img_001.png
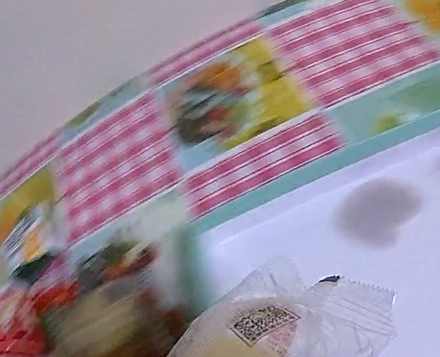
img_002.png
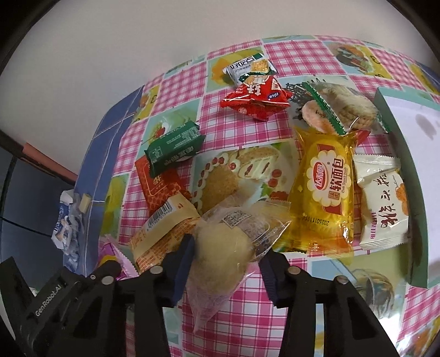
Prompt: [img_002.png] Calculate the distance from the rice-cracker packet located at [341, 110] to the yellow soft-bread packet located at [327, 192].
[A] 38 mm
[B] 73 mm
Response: [B] 73 mm

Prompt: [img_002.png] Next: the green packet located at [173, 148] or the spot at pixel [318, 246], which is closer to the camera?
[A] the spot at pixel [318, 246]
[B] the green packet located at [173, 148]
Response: [A] the spot at pixel [318, 246]

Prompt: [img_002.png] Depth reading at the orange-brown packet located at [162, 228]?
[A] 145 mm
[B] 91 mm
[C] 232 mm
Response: [A] 145 mm

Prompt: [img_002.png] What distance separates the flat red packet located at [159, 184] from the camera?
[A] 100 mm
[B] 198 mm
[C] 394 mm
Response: [B] 198 mm

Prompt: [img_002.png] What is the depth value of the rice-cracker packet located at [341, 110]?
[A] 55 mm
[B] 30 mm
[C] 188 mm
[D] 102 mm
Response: [D] 102 mm

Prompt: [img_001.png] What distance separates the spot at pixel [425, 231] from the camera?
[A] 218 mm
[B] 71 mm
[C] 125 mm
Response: [A] 218 mm

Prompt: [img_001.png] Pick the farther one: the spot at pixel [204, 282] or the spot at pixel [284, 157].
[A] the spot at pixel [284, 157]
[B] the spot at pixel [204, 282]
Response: [A] the spot at pixel [284, 157]

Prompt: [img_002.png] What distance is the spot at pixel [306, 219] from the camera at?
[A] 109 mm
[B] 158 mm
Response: [A] 109 mm

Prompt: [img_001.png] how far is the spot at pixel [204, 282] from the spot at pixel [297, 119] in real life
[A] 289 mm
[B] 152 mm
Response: [B] 152 mm

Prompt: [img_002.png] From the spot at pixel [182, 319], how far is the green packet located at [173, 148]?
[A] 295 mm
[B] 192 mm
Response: [B] 192 mm

